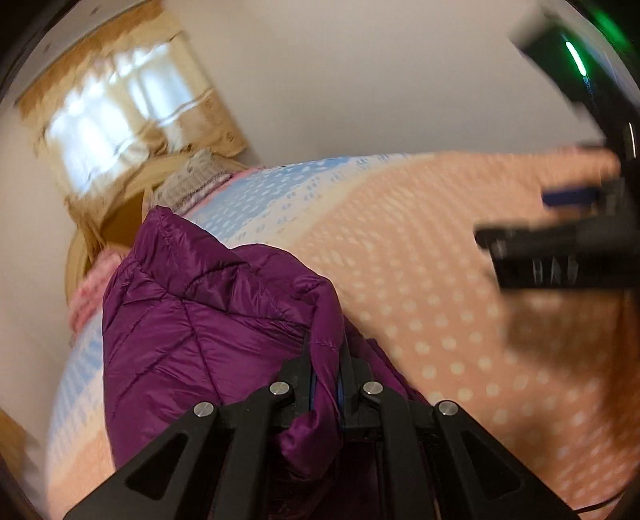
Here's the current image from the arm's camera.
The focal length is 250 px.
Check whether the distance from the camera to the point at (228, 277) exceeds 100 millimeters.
yes
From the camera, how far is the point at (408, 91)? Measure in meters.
I'd say 0.893 meters.
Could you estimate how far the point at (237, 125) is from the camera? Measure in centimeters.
Around 145.4 centimeters.
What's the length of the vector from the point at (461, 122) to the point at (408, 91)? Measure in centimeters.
About 29.5 centimeters, straight-line.
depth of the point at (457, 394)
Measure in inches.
Around 4.4 inches.
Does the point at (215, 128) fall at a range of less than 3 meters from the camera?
yes
